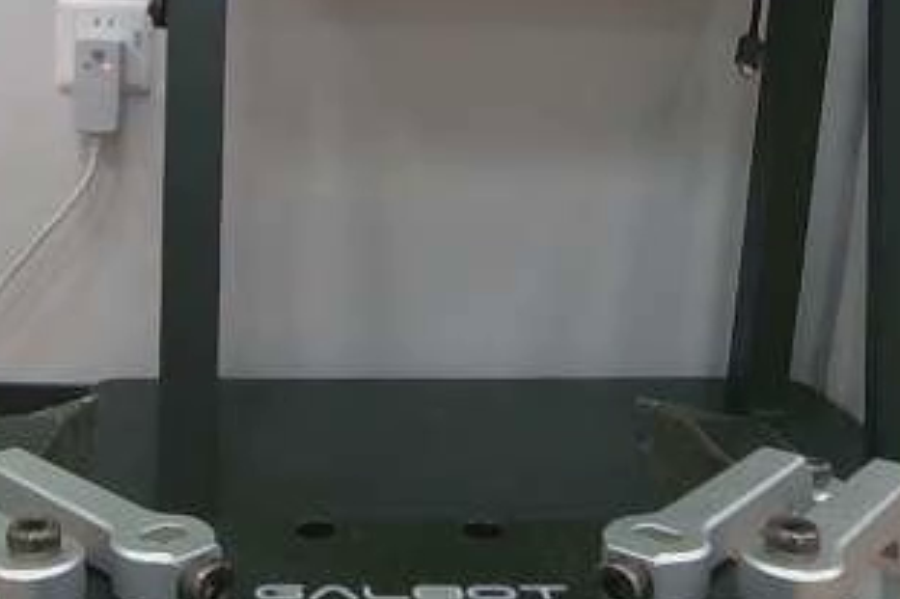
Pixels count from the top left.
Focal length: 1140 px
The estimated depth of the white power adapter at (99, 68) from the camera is 102.3 centimetres.
